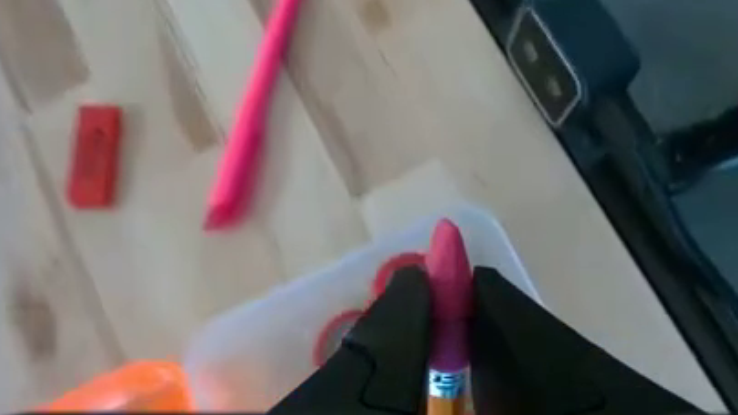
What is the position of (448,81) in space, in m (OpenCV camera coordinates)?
(0.037, -0.058, 0.269)

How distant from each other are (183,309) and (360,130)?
112mm

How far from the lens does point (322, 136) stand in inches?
10.78

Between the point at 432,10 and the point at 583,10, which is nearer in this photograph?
the point at 583,10

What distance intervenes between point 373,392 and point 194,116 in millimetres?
247

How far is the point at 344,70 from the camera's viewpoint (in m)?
0.279

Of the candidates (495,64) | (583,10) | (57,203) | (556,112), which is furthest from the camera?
(57,203)

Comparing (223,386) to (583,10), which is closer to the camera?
(583,10)

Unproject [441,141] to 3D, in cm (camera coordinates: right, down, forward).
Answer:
(3.3, -2.9, 26.4)

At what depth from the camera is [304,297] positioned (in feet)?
0.852

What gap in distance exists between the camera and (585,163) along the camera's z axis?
0.250 m

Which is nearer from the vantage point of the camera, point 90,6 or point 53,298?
point 53,298

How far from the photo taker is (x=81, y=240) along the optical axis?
0.927 ft

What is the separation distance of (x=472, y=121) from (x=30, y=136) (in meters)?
0.216

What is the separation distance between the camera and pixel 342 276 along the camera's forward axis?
259 millimetres

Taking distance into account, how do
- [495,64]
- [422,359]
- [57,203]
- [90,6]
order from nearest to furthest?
[422,359]
[495,64]
[57,203]
[90,6]

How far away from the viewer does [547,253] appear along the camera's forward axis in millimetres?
246

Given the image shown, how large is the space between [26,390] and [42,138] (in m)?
0.118

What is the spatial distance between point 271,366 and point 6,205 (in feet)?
0.504

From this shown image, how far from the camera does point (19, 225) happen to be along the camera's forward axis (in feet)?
0.950

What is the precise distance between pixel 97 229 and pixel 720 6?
1.103 metres

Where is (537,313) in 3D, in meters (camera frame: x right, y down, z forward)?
(0.024, 0.015, 0.084)

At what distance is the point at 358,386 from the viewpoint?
0.064 metres
